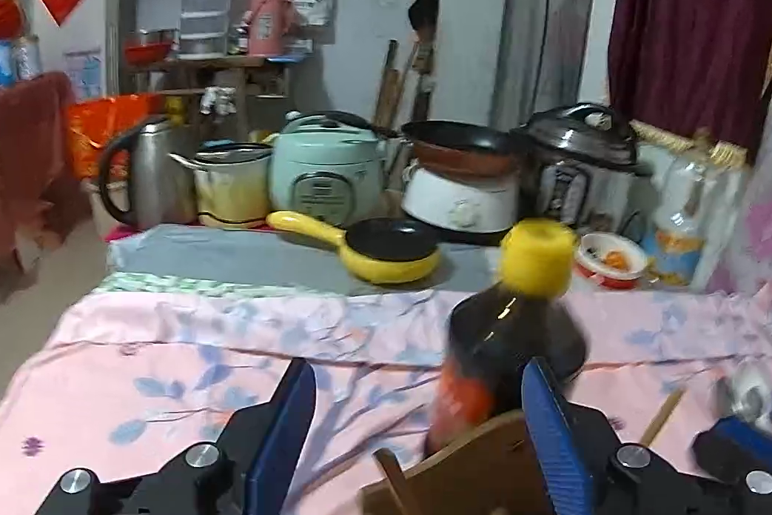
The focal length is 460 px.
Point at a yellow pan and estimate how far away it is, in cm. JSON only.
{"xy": [383, 251], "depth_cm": 66.6}
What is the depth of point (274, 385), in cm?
44.4
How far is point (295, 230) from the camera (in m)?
0.728
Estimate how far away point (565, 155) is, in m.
0.824
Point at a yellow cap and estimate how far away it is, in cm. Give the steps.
Pixel: (539, 247)
Endpoints: (530, 296), (542, 219)
Span in the image = sqrt((542 - 530)**2 + (296 - 219)**2) = 78 px
Physical span ~ 3.6 cm
Depth = focal length * physical span / span in the image = 460 * 3.6 / 78 = 21.2 cm
